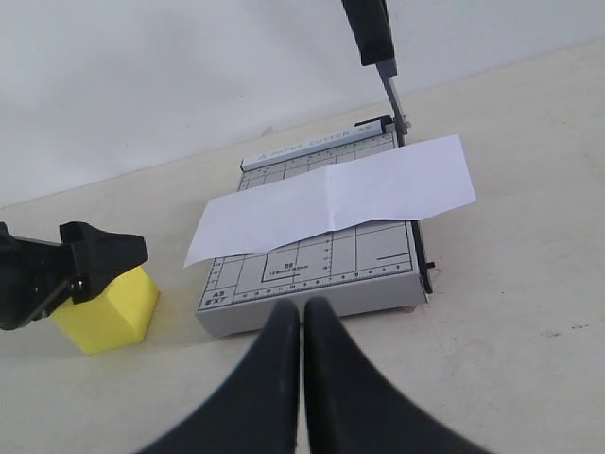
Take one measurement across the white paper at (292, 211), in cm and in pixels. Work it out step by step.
Physical span ≈ 26.1 cm
Endpoints: (194, 236), (467, 169)
Span in pixels = √((467 - 194)² + (236 - 169)²) = 281 px
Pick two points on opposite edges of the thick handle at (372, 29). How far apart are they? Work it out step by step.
Physical span ≈ 2.0 cm
Endpoints: (354, 33), (388, 26)
Span in pixels = √((388 - 354)² + (33 - 26)²) = 35 px
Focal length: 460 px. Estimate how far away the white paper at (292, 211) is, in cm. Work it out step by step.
Depth = focal length · physical span / span in pixels = 460 · 26.1 / 281 = 42.7 cm
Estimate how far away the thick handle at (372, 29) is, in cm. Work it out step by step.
Depth = focal length · physical span / span in pixels = 460 · 2.0 / 35 = 26.3 cm
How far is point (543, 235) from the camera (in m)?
0.351
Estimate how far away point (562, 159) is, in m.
0.409
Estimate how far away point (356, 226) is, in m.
0.378
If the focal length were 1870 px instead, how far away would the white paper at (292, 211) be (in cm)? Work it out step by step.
Depth = focal length · physical span / span in pixels = 1870 · 26.1 / 281 = 173.7 cm
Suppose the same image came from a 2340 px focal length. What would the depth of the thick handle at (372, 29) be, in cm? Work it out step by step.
Depth = focal length · physical span / span in pixels = 2340 · 2.0 / 35 = 133.7 cm
